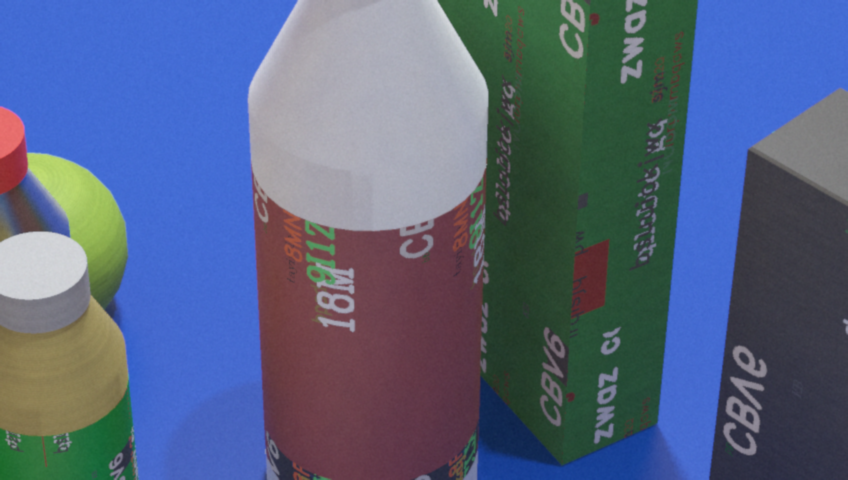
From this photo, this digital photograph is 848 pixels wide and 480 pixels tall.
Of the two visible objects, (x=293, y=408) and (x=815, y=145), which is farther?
(x=293, y=408)

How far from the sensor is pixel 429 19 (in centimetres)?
66.9

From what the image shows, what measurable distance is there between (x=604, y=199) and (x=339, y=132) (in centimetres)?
10.1

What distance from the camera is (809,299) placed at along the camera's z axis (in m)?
0.659

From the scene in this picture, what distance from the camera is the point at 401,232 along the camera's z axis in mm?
685

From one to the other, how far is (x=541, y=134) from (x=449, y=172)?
5.8 centimetres

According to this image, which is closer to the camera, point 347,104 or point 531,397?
point 347,104

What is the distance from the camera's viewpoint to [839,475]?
0.684 meters

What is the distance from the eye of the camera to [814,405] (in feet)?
2.224

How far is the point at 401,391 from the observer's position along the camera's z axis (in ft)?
2.379

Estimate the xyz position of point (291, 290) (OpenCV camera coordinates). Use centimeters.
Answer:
(-3.9, 1.5, 70.8)

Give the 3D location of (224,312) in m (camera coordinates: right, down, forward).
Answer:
(-0.070, 0.026, 0.853)

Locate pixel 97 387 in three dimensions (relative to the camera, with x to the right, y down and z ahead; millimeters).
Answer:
(-96, 43, 709)

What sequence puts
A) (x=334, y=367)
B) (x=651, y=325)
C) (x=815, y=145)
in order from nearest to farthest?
1. (x=815, y=145)
2. (x=334, y=367)
3. (x=651, y=325)

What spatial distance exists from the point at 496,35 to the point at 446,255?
0.076m

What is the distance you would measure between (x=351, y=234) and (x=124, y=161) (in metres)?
0.254

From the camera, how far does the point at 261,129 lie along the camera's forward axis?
682 mm

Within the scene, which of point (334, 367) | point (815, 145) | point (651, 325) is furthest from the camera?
point (651, 325)

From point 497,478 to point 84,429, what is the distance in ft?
0.487

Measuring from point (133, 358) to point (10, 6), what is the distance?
22.4 cm

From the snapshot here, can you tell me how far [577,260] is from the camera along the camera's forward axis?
2.426ft

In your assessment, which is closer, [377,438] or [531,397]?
[377,438]

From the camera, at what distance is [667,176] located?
2.426 ft
